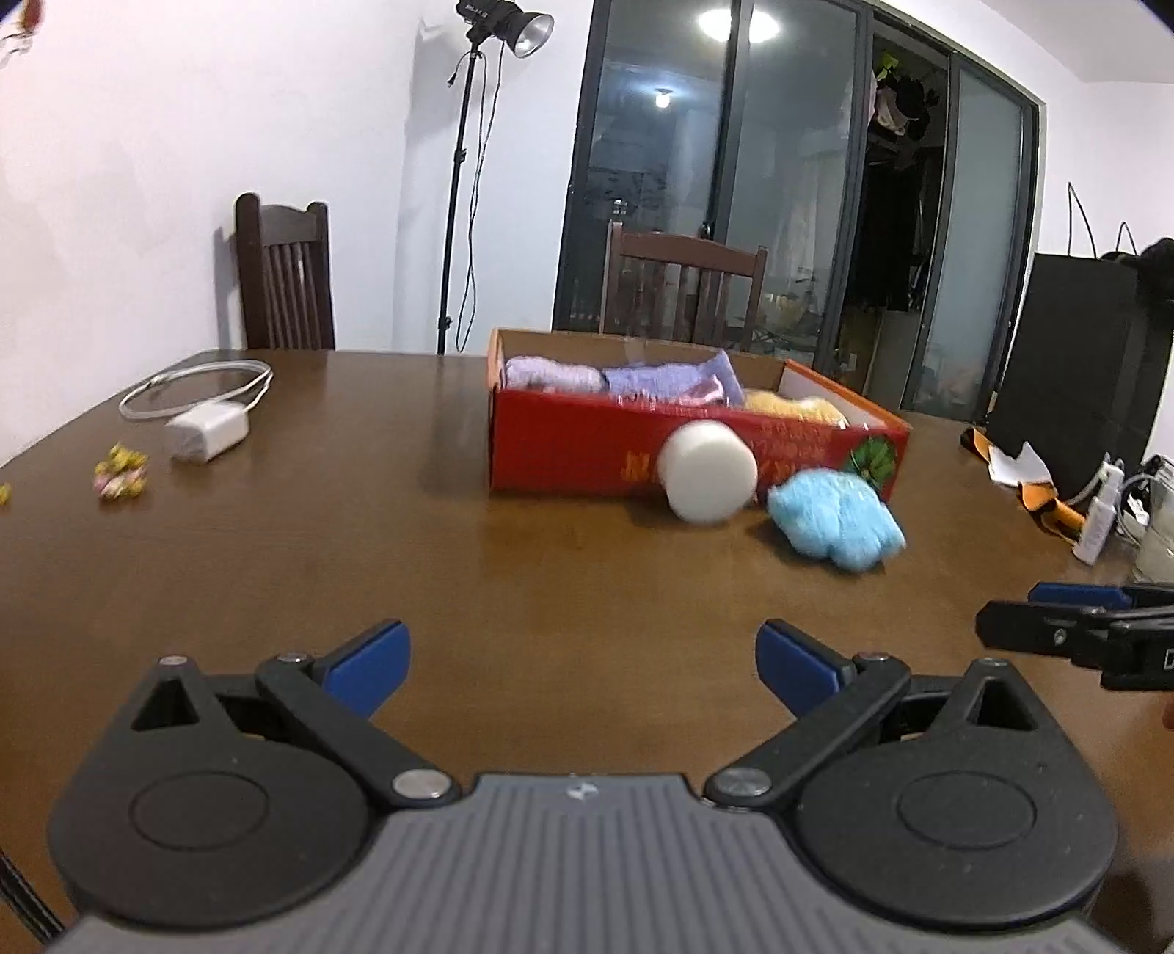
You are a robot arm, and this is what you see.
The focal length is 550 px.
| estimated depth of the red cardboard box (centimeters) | 34.3 |
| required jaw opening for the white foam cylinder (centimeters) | 6.0 |
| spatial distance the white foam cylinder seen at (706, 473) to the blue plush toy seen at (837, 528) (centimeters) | 8.8 |
